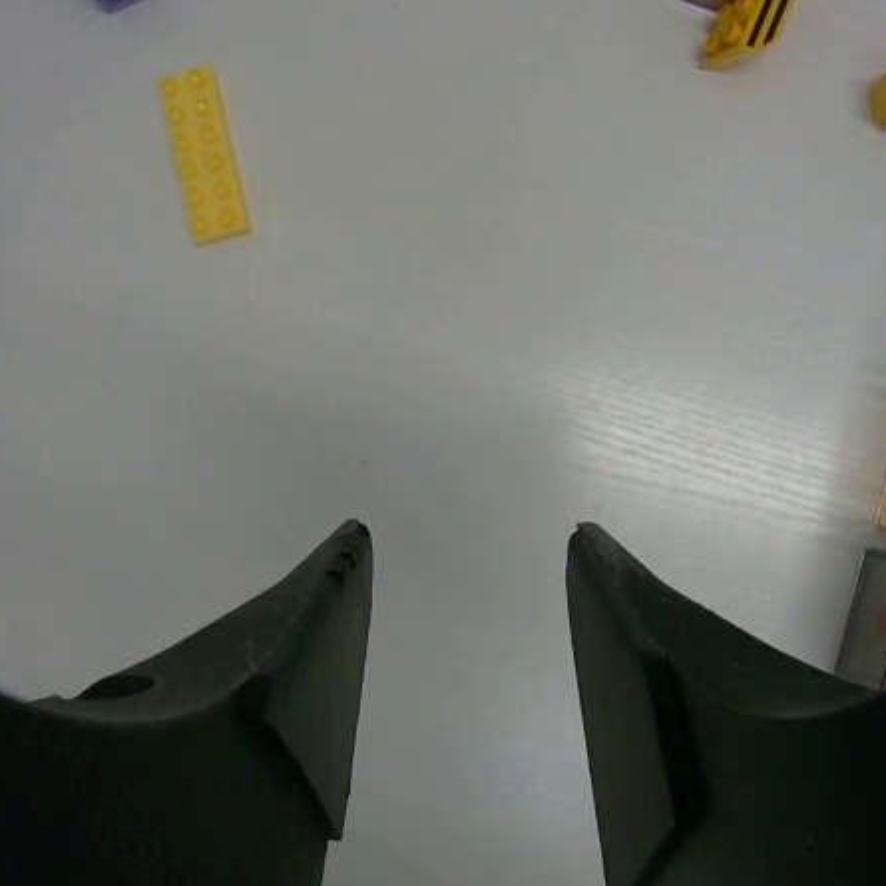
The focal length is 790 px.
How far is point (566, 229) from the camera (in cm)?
42.0
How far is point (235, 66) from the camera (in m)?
0.437
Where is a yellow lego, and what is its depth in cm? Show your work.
Location: (210, 178)
Edge pixels: (183, 72), (222, 237)
Apparent size = sqrt((222 - 183)^2 + (237 - 72)^2) = 170 px
Physical size: about 9.6 cm
Distance = focal length * physical size / apparent size = 790 * 9.6 / 170 = 44.6 cm
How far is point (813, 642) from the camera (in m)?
0.406
